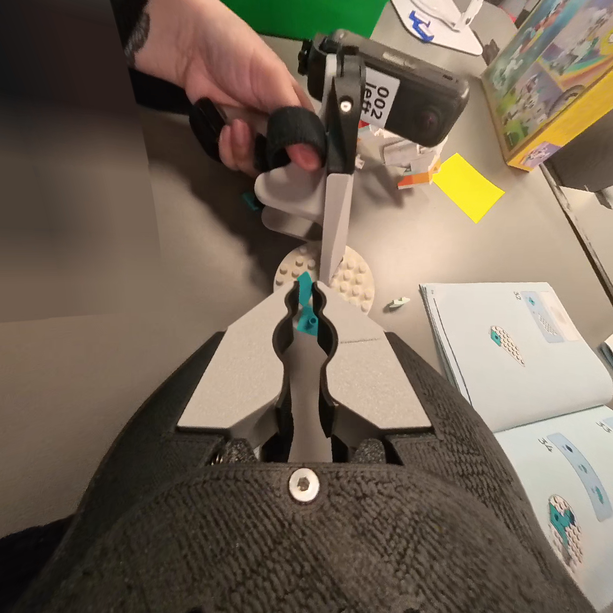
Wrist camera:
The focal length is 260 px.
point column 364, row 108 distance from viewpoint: 208 mm
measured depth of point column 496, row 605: 37 mm
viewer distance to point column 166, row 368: 153 mm
